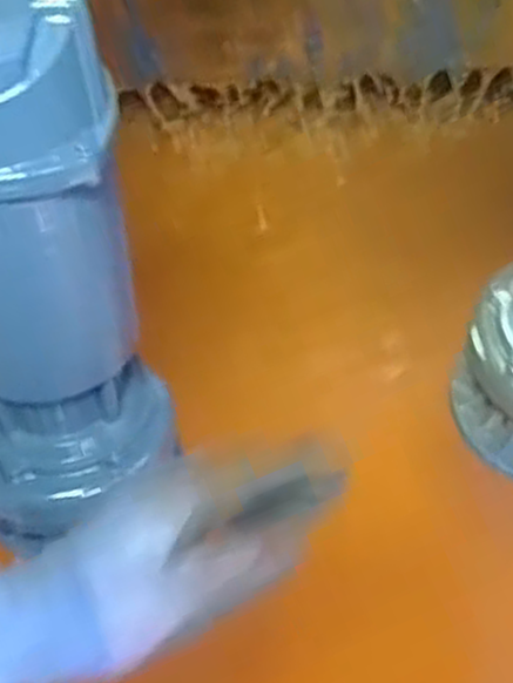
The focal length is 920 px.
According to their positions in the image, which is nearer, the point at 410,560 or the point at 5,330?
the point at 5,330

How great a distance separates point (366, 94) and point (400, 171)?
0.499 feet

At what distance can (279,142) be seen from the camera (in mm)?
1671

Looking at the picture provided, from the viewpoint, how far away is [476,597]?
4.128ft

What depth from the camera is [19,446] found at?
2.114 feet

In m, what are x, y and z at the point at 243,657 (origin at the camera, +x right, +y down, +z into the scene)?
(-0.021, 0.460, 1.295)

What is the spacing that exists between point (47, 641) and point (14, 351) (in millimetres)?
232

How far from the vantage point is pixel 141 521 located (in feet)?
1.303

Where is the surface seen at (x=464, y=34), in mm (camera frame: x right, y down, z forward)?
(294, -423, 1340)

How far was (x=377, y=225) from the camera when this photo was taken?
1.515m

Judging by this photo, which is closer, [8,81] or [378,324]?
[8,81]

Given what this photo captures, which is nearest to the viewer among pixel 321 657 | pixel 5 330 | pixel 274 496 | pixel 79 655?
pixel 79 655

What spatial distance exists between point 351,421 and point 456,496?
0.648 ft

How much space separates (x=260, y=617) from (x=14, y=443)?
769 millimetres

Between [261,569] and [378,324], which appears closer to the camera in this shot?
[261,569]

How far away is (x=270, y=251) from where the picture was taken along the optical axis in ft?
5.104

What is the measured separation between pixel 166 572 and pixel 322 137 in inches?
53.61

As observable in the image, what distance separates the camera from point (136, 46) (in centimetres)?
140.9

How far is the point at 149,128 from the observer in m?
1.695

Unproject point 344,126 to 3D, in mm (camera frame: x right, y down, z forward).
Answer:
(156, -363, 1649)

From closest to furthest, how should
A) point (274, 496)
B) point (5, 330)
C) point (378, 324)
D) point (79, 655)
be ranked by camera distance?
point (79, 655) → point (274, 496) → point (5, 330) → point (378, 324)

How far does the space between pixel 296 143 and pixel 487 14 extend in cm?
44.4

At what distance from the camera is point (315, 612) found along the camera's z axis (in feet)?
4.292
